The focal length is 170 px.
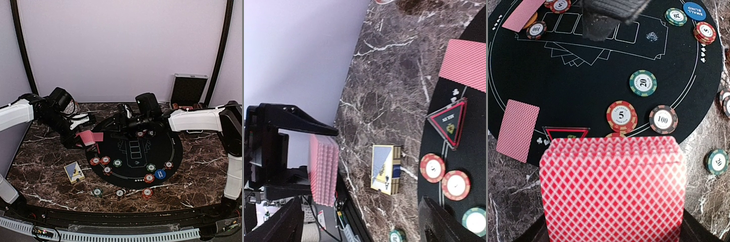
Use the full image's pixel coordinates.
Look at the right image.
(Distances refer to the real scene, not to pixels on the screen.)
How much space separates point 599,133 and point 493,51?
26.0 cm

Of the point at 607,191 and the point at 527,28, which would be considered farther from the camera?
the point at 527,28

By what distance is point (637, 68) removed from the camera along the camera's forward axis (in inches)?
9.81

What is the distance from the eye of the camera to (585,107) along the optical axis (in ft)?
0.802

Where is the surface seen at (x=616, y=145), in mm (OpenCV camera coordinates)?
(3, 11, 74)

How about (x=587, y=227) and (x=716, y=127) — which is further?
(x=716, y=127)

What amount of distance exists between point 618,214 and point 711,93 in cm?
25.2

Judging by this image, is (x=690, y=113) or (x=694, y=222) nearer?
(x=694, y=222)

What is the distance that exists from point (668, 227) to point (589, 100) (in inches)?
8.00

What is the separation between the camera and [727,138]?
0.234m

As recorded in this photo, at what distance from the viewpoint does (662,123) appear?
8.97 inches

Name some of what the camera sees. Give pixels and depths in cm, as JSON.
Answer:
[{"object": "red-and-black triangle marker", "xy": [566, 133], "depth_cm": 23.8}, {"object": "green chip", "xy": [643, 83], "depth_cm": 23.9}, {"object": "red-backed deck", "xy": [613, 188], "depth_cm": 6.6}, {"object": "red chip", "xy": [621, 115], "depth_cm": 23.5}, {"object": "blue chip", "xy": [694, 9], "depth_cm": 25.8}, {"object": "dark chip", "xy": [663, 119], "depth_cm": 22.9}]

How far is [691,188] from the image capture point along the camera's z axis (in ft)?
0.747

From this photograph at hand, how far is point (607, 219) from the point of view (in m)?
0.066

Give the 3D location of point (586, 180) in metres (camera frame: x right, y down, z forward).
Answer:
(-0.009, 0.024, 0.066)

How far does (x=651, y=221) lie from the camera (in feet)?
0.217

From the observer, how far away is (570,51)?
0.256m

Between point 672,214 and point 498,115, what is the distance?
0.285 m
